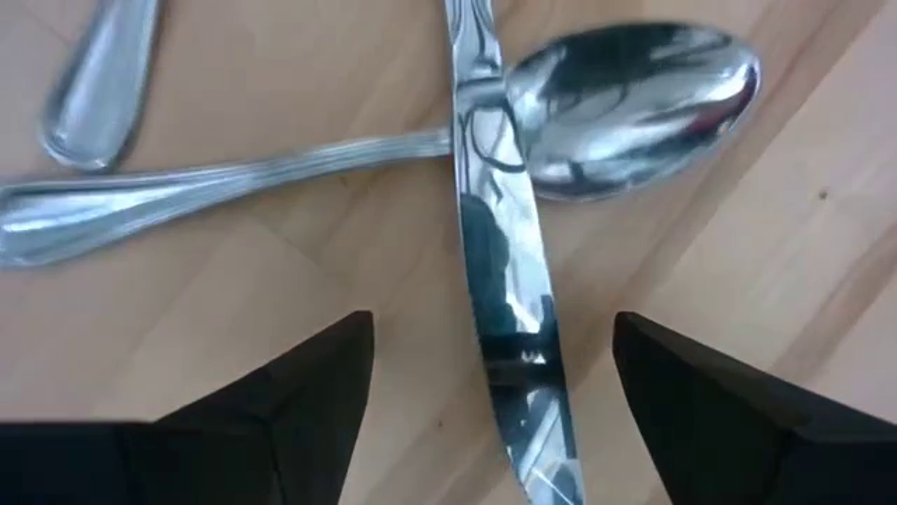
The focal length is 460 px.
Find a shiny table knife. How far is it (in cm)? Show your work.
Location: (508, 300)
Edge pixels: (465, 260), (542, 247)
Apparent size = √((542 − 465)² + (260 − 247)²) = 78 px
Actual size ≈ 1.7 cm
Distance from the camera = focal length × actual size / apparent size = 460 × 1.7 / 78 = 10.0 cm
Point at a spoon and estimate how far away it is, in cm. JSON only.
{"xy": [617, 104], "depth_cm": 9.7}
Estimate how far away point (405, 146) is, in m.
0.106
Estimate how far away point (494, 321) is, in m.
0.099
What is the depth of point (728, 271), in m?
0.111
